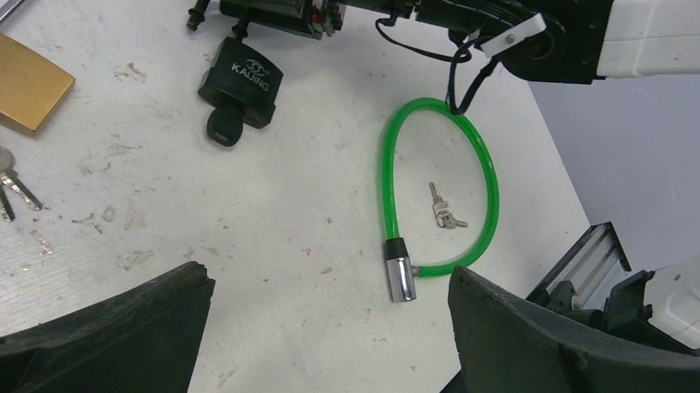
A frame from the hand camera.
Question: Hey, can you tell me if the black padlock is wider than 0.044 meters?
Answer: Yes.

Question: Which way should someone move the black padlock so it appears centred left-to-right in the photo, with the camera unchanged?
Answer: Right.

